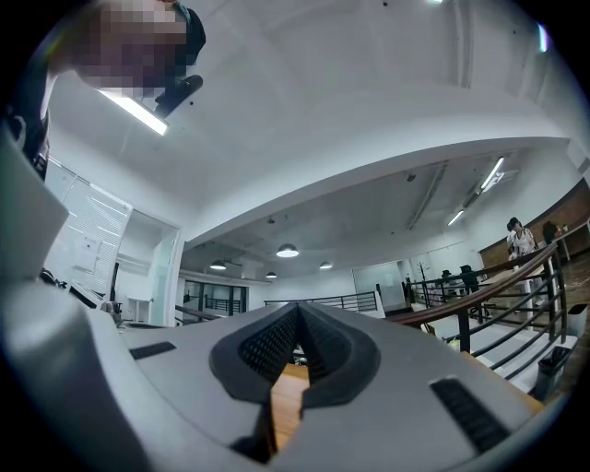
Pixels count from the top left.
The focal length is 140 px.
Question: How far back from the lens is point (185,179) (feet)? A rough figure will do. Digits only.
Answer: 8

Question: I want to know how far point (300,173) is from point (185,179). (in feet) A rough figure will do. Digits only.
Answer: 9

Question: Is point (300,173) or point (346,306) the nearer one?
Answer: point (300,173)

